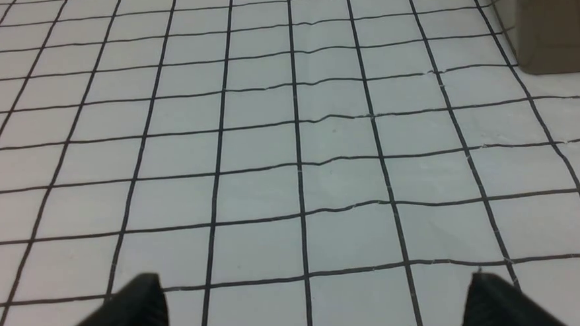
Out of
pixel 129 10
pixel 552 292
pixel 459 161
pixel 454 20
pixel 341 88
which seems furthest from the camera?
pixel 129 10

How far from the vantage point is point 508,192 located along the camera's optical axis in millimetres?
313

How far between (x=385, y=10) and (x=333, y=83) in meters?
0.103

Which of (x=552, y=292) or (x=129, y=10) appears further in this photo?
(x=129, y=10)

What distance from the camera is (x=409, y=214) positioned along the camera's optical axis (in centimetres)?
30.8

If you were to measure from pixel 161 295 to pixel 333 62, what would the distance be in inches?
12.89

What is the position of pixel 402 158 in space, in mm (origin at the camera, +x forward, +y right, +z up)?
(340, 65, 3)

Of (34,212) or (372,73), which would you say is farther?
(372,73)

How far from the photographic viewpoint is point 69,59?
455 millimetres

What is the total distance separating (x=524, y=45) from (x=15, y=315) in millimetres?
323

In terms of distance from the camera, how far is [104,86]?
424 mm

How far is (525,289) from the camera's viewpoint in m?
0.269

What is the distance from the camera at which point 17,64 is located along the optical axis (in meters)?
0.458

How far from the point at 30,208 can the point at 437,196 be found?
226 millimetres

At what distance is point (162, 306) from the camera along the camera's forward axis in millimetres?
114

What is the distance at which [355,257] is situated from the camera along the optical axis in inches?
11.47

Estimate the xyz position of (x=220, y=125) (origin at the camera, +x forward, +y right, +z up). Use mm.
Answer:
(380, -44, 24)

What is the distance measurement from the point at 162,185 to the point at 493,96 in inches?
8.28

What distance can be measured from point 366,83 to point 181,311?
0.651 feet

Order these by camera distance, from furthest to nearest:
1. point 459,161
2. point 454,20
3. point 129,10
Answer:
point 129,10, point 454,20, point 459,161

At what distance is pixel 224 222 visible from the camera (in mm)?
317

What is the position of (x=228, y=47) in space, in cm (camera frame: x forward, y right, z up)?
(44.9, -4.6, 8.7)
